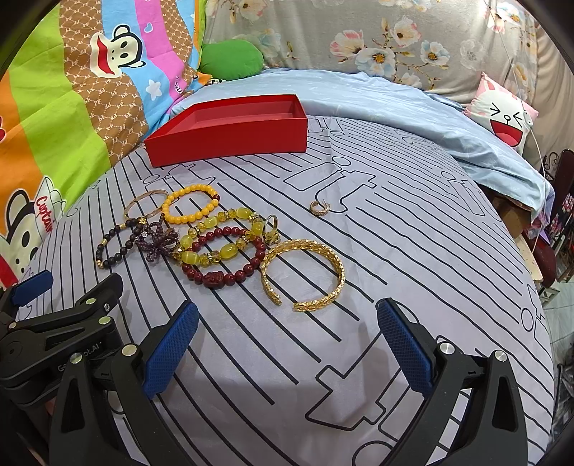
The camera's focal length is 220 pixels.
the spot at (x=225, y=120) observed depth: 17 inches
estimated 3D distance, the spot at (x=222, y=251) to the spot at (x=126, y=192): 8 inches
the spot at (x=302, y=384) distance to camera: 4 inches
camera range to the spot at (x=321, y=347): 5 inches
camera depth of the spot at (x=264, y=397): 4 inches
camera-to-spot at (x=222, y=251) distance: 7 inches
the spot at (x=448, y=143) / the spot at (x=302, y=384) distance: 23 inches
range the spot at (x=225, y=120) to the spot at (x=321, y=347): 19 inches
